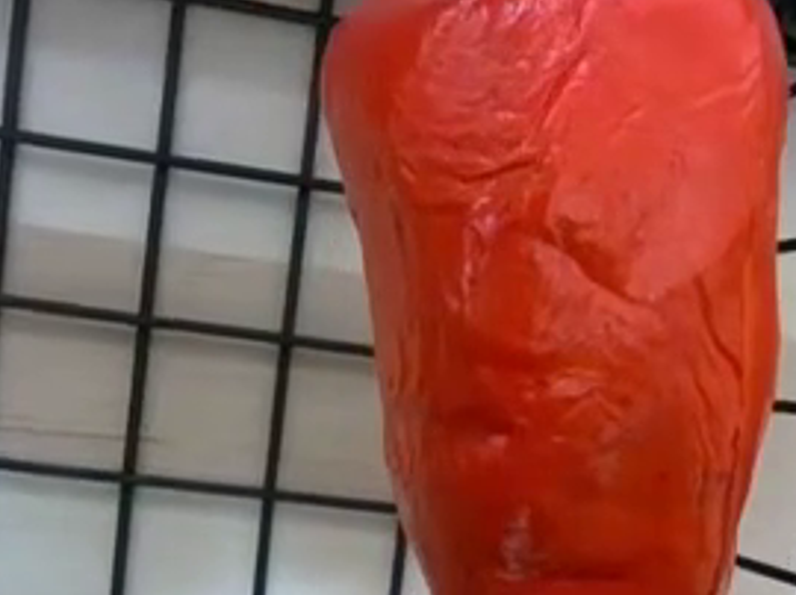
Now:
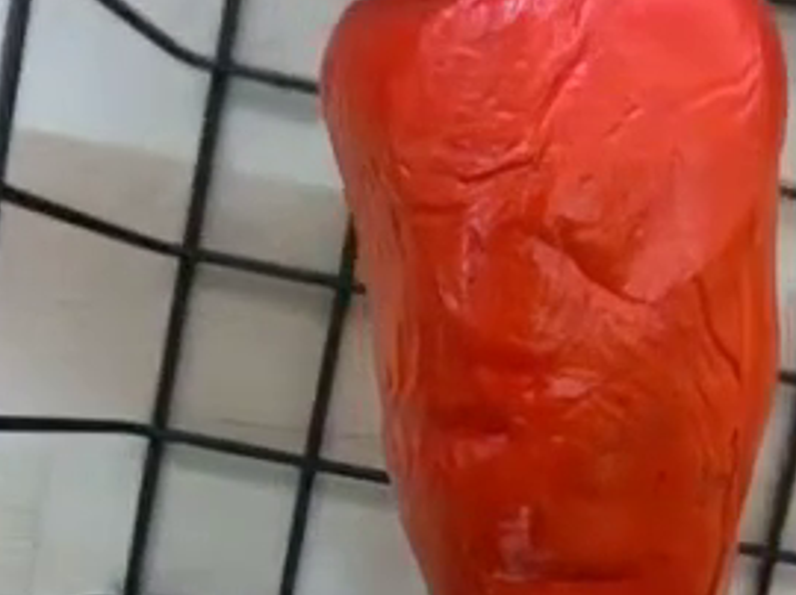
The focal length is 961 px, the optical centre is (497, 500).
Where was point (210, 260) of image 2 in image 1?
out of view
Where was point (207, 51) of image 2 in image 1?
out of view
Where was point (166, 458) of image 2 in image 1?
out of view
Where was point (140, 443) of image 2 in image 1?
out of view
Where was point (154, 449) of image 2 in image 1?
out of view
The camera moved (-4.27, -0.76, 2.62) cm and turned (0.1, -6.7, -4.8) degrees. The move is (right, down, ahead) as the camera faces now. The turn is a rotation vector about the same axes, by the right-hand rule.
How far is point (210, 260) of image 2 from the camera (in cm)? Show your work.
Match in image 1: out of view, so can't triangulate
Depth by eye: about 15.4 cm
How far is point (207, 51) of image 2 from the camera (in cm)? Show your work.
Match in image 1: out of view, so can't triangulate
Depth by eye: about 15.1 cm
